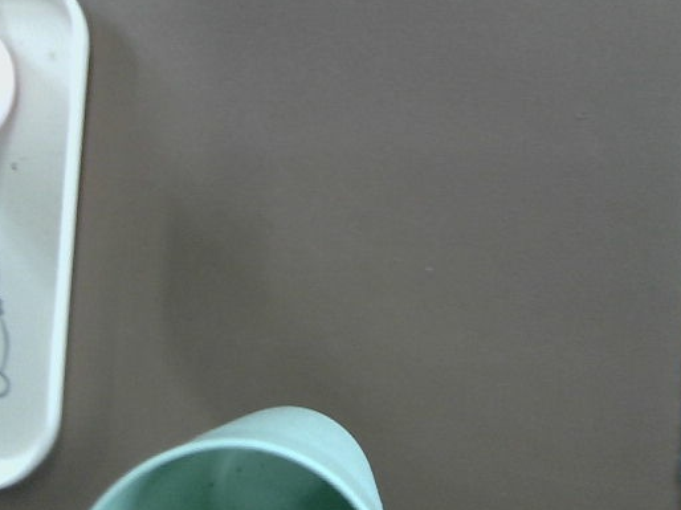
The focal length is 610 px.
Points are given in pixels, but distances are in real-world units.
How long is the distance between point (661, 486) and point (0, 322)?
0.274 m

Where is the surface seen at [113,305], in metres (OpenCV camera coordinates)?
(-0.096, 0.021, 0.259)

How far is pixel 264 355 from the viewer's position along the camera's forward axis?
0.251m

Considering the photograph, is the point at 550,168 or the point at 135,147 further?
the point at 135,147

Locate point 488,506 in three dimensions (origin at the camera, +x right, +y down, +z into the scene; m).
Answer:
(0.057, 0.096, 0.238)

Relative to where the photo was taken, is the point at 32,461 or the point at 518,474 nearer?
the point at 518,474

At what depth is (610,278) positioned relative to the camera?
0.231 m

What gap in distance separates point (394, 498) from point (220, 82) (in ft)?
0.596

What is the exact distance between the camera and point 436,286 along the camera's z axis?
0.240m

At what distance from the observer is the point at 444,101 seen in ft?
0.783

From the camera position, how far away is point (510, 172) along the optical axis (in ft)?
0.773

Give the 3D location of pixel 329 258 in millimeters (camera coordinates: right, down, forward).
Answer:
(-5, 2, 246)

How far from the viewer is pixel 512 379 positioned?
23.7 centimetres

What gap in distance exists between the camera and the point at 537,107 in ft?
0.767

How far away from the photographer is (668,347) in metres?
0.228

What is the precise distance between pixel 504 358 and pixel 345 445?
0.227 feet

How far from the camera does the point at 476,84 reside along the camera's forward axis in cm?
23.7

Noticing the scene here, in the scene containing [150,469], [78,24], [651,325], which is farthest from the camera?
[78,24]

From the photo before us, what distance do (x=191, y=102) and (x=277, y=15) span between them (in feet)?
0.166

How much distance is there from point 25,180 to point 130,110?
0.182ft

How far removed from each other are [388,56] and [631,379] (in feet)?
0.505

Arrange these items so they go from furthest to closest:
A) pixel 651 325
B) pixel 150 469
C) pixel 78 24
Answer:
pixel 78 24 > pixel 651 325 > pixel 150 469

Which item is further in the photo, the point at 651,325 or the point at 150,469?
the point at 651,325
